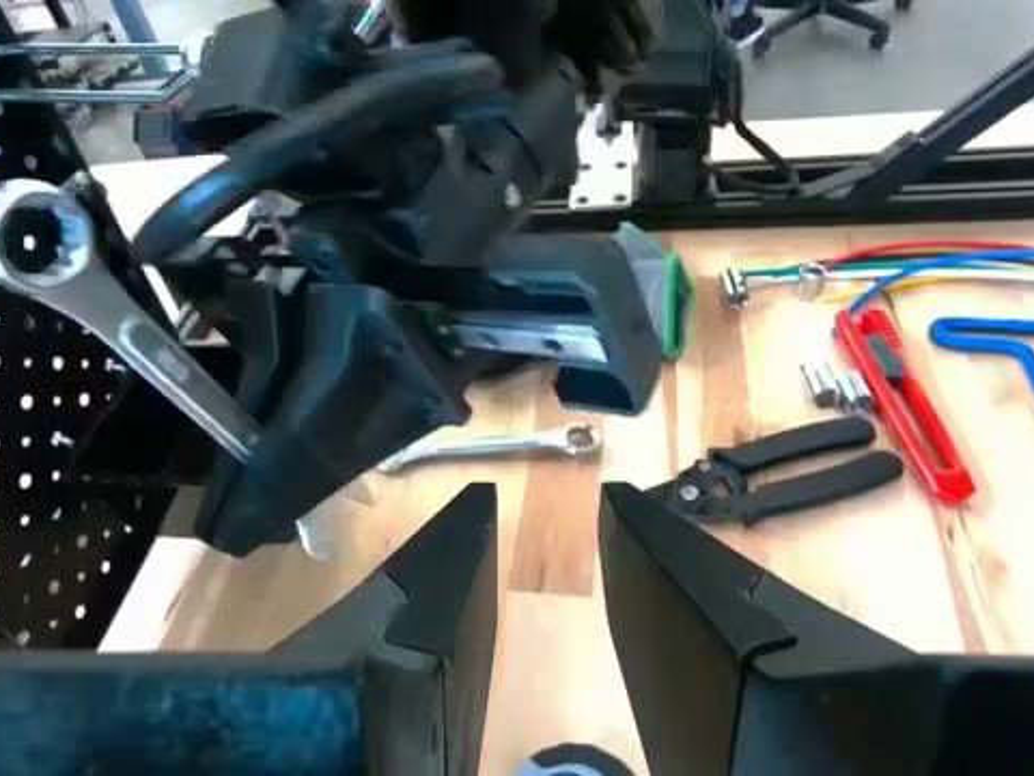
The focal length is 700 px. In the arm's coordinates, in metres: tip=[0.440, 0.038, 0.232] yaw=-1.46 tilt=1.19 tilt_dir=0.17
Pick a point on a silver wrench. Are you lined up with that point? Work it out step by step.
Silver wrench: at (571, 440)
Going straight down, the gripper lands: below the picture
Offset right in the picture: about 0.001 m
Offset up in the picture: about 0.225 m
Picture right, in the arm's axes = (cos(yaw), sin(yaw)) = (cos(-1.46), sin(-1.46)) = (0.111, -0.994)
Picture up, in the arm's axes = (-sin(yaw), cos(yaw)) = (0.994, 0.111)
Move = offset right * picture right + offset up * picture up = 0.001 * (0.111, -0.994) + 0.225 * (0.994, 0.111) = (0.224, 0.024) m
Goal = tip + move = (0.440, 0.038) + (0.224, 0.024) = (0.664, 0.062) m
Length of the move = sqrt(0.224^2 + 0.024^2) = 0.225 m
Lined up (within 0.02 m)? 0.225 >= 0.02, so no
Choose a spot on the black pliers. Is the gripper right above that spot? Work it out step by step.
Black pliers: at (849, 477)
Going straight down, the gripper lands: below the picture
Offset right in the picture: about 0.144 m
Offset up in the picture: about 0.173 m
Picture right, in the arm's axes = (cos(yaw), sin(yaw)) = (cos(-1.46), sin(-1.46)) = (0.111, -0.994)
Picture up, in the arm's axes = (-sin(yaw), cos(yaw)) = (0.994, 0.111)
Move = offset right * picture right + offset up * picture up = 0.144 * (0.111, -0.994) + 0.173 * (0.994, 0.111) = (0.188, -0.124) m
Goal = tip + move = (0.440, 0.038) + (0.188, -0.124) = (0.628, -0.086) m
Length of the move = sqrt(0.188^2 + (-0.124)^2) = 0.225 m
Lined up (within 0.02 m)? 0.225 >= 0.02, so no
